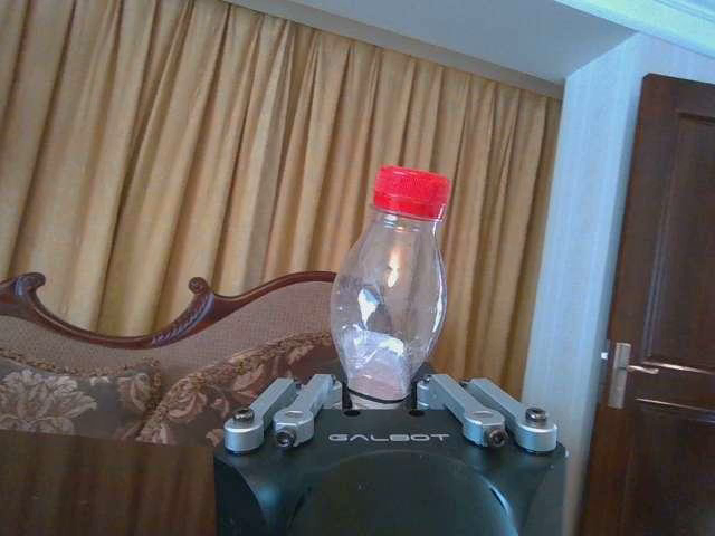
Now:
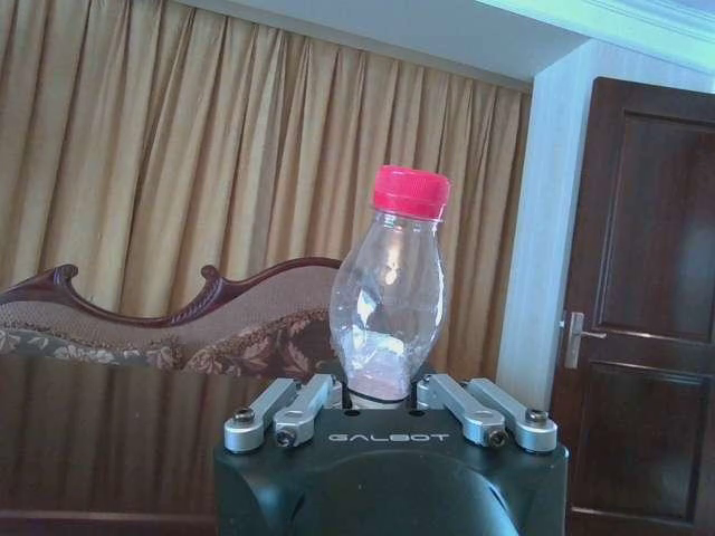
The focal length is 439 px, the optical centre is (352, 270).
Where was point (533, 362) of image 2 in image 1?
[567, 397]
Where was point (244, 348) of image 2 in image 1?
[234, 377]
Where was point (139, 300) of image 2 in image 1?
[120, 317]
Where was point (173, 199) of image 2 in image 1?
[163, 202]
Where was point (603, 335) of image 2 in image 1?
[654, 370]
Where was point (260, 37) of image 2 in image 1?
[266, 28]
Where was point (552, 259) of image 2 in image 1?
[590, 280]
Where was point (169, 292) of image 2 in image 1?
[155, 305]
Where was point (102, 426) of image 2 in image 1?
out of view
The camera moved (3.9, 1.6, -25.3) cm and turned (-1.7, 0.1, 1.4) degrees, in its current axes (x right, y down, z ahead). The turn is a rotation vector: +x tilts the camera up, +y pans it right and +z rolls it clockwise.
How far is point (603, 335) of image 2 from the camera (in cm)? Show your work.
In image 1: (654, 370)
Lens distortion: small
With the camera's turn undone = (654, 370) rotated by (1.7, -0.1, -1.4) degrees = (653, 349)
Disparity in x = 653 − 603 = 50 px
Pixels from centre = 653 − 352 = 301 px
Depth = (focal length × move right − pixels from centre × move ahead) ÷ disparity = (439 × 3.9 − 301 × (-25.3)) ÷ 50 = (1712.1 − (-7615.3)) ÷ 50 = 9327.4 ÷ 50 = 186.5 cm
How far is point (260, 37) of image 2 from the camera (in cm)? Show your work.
In image 1: (266, 28)
Lens distortion: small
With the camera's turn undone = (266, 28) rotated by (1.7, -0.1, -1.4) degrees = (258, 13)
Disparity in y = 13 − 37 = -24 px
Pixels from centre = 13 − 270 = -257 px
Depth = (focal length × move down − pixels from centre × move ahead) ÷ disparity = (439 × 1.6 − (-257) × (-25.3)) ÷ (-24) = (702.4 − 6502.1) ÷ (-24) = -5799.7 ÷ (-24) = 241.7 cm
